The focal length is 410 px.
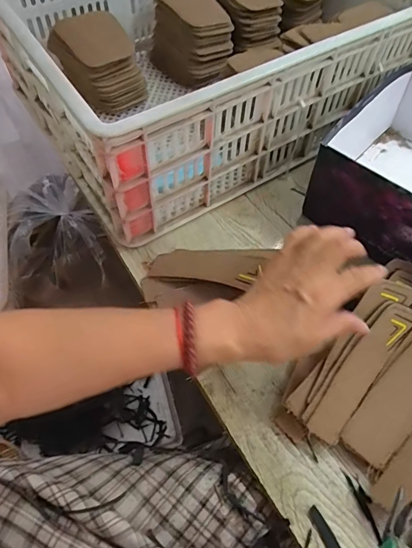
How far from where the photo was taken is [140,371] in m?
0.328

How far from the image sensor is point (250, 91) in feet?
1.398

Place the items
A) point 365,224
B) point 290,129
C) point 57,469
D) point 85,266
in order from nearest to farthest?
point 57,469 < point 365,224 < point 290,129 < point 85,266

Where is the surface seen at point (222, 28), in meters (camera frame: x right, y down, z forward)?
(0.027, -0.399, 0.639)

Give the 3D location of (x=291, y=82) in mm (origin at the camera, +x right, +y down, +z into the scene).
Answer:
(102, -229, 473)

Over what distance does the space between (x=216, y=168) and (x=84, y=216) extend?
510 mm

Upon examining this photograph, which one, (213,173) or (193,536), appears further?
(213,173)

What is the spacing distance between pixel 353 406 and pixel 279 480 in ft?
0.311

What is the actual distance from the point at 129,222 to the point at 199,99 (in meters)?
0.169

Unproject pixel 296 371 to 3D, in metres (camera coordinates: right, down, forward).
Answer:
(0.091, 0.097, 0.423)

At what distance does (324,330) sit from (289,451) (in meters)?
0.128

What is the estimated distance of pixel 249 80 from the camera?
404mm

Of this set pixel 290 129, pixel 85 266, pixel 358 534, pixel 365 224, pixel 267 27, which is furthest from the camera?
pixel 85 266

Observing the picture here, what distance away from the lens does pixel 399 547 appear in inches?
10.66

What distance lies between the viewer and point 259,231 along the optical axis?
54.1 cm

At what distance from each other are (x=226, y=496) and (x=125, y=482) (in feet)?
0.309

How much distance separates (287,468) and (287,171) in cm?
39.2

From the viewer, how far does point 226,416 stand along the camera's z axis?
41.2 centimetres

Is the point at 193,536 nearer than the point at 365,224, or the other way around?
the point at 193,536

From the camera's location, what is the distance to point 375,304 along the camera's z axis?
0.412 meters

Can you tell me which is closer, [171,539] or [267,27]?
[171,539]

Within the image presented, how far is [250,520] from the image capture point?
37.8 centimetres

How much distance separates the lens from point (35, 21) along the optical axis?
0.637m
